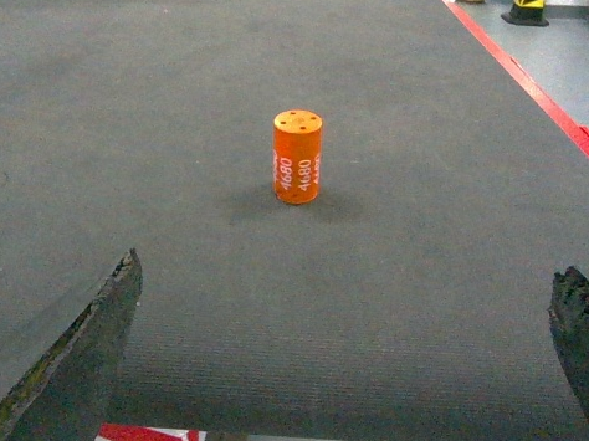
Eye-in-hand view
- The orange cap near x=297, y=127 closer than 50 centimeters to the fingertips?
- yes
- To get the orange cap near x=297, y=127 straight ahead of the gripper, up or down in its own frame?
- down
